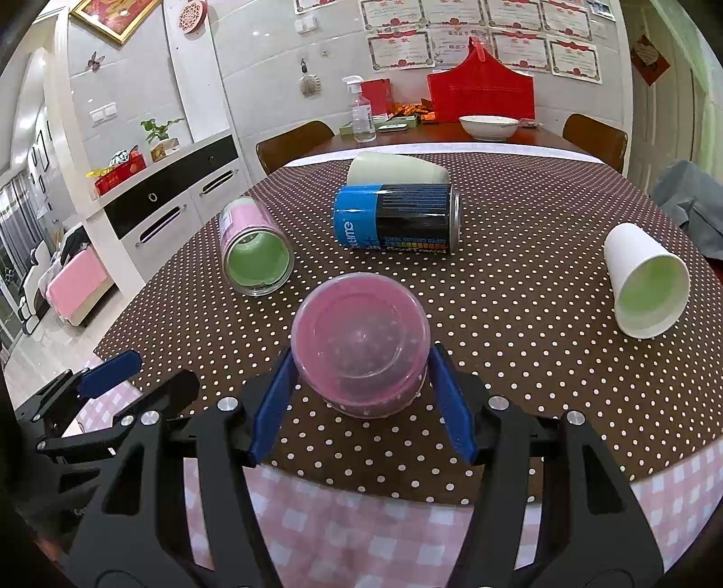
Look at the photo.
[request] Estimate the distance between the camera and pixel <379, 419>. A rough figure will do.
[reply] 6 in
[request] Say which is more distant from the camera: the red bag at pixel <479, 95> or pixel <477, 288>.
[reply] The red bag at pixel <479, 95>
[request] At which pixel can you see a cream cup, and how far away, in inches?
[reply] <393, 170>, 11 in
[request] Point to the blue-black can, then give the depth in inches.
[reply] <398, 222>, 9 in
